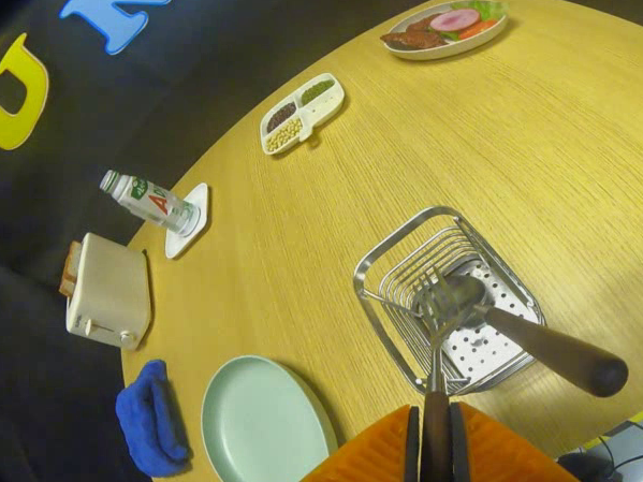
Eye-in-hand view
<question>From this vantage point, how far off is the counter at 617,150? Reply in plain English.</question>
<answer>The counter at 617,150 has a depth from the camera of 20.7 cm.</answer>
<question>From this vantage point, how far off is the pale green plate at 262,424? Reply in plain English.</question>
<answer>The pale green plate at 262,424 has a depth from the camera of 31.3 cm.</answer>
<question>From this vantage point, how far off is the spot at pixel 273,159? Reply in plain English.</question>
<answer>The spot at pixel 273,159 has a depth from the camera of 55.8 cm.</answer>
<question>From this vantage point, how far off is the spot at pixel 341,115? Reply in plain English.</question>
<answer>The spot at pixel 341,115 has a depth from the camera of 49.9 cm.</answer>
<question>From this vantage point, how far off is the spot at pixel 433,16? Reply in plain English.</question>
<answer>The spot at pixel 433,16 has a depth from the camera of 47.7 cm.</answer>
